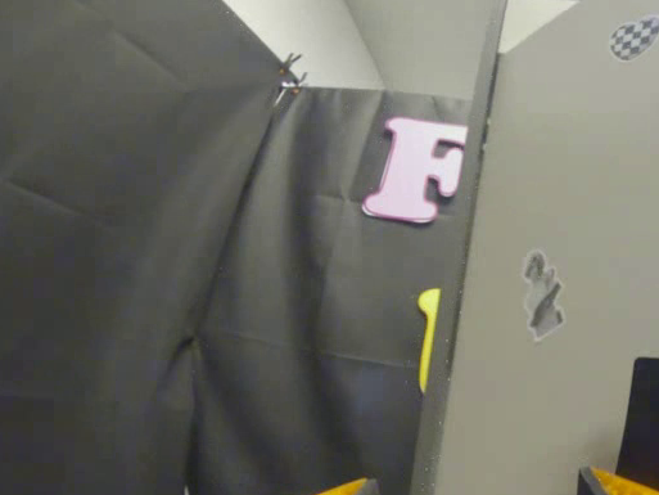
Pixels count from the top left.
| pixel (303, 44) camera distance | 196.7 centimeters |
| pixel (123, 376) camera distance | 77.2 centimeters |
| pixel (281, 453) camera distance | 85.7 centimeters |
| pixel (150, 131) camera distance | 83.8 centimeters |
| pixel (271, 161) camera distance | 112.7 centimeters |
